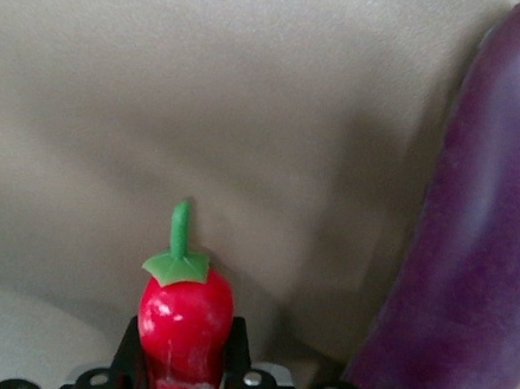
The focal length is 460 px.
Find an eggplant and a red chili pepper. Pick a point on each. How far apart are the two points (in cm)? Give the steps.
Eggplant: pixel (494, 266), depth: about 10.6 cm
Red chili pepper: pixel (186, 302), depth: about 13.4 cm
Gap in the image plane: about 7.5 cm
Depth gap = 13.4 - 10.6 = 2.8 cm
Distance = sqrt(gap in the image plane^2 + depth gap^2) = sqrt(7.5^2 + 2.8^2) = 8.0 cm
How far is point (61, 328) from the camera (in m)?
0.17
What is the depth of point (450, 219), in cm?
11.3
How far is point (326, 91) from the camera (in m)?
0.13
